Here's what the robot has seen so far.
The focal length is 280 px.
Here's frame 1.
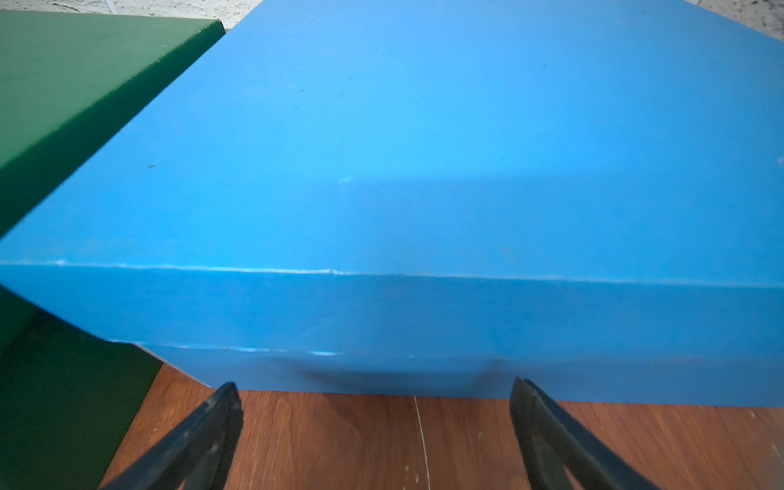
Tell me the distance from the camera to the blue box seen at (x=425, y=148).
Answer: 8.5 cm
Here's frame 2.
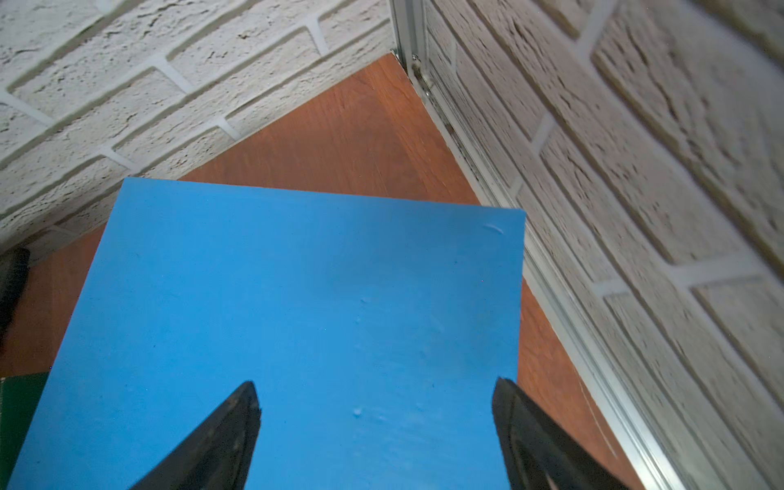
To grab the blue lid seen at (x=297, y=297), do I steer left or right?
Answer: Left
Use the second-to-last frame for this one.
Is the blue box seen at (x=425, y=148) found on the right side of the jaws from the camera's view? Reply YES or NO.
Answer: YES
